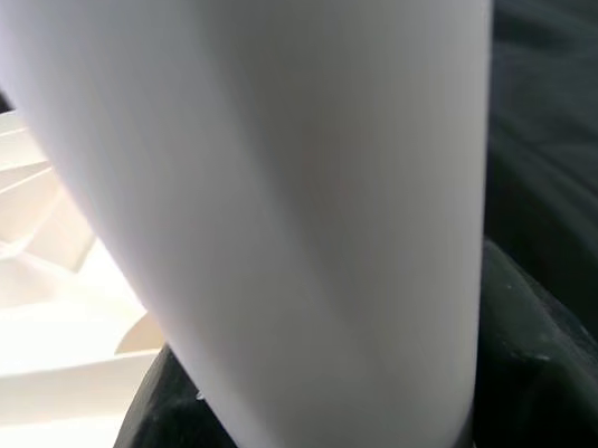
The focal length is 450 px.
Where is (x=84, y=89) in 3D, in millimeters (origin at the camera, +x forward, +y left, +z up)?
(50, 24, 15)

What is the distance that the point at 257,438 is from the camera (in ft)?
0.20

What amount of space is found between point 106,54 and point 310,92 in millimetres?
22

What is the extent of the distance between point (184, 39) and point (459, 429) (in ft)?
0.20

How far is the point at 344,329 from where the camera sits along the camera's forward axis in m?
0.06

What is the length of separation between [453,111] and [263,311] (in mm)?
36

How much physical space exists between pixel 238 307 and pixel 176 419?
17mm

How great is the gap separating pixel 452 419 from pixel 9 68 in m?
0.07

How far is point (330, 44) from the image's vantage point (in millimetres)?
47

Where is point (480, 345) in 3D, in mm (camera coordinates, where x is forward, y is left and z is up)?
(61, -25, -17)

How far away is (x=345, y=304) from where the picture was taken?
6.1 centimetres

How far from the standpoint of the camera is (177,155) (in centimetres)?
5.2

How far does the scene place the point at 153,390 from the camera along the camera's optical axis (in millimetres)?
64

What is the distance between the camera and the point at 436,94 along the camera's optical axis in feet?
0.18

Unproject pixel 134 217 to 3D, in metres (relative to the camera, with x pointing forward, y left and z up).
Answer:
(0.058, 0.021, 0.001)

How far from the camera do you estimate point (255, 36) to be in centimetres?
4.5

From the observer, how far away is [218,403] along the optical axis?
63 mm

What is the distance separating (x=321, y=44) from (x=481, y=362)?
4.6 centimetres
